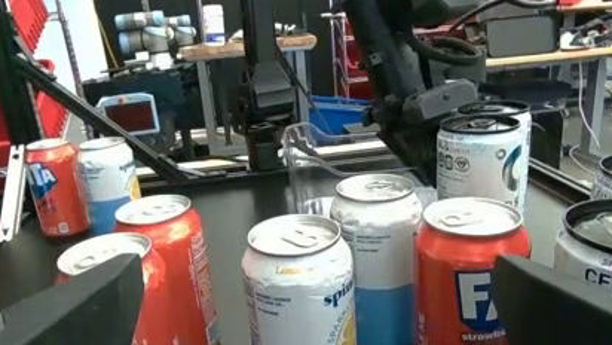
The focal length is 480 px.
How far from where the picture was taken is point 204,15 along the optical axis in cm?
277.1

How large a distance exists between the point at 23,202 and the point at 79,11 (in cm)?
405.3

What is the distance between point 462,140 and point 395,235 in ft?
0.270

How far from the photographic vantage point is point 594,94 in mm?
3090

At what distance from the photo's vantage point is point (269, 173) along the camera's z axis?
0.776 meters

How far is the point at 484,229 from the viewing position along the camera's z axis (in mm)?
274

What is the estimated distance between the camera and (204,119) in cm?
293.7

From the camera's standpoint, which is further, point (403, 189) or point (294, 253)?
point (403, 189)

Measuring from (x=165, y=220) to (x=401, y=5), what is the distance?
0.269 m

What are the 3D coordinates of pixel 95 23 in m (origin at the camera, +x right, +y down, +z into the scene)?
(-1.908, -1.354, 4.252)

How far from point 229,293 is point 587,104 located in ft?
10.860

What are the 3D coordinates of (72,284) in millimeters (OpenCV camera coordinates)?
(-42, 20, 82)

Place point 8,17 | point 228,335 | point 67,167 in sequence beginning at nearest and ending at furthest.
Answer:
point 228,335 < point 67,167 < point 8,17

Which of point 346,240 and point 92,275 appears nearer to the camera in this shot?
point 92,275

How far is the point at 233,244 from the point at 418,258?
12.32 inches

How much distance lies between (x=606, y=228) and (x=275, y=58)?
578 millimetres

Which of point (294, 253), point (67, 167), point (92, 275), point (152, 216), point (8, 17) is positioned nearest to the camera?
point (92, 275)

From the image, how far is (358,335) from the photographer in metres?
0.350

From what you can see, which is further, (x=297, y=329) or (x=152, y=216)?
(x=152, y=216)

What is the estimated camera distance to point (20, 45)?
668mm

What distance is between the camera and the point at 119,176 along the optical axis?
560mm

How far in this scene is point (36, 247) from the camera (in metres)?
0.589

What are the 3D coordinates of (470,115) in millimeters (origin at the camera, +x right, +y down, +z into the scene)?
(125, -44, 381)
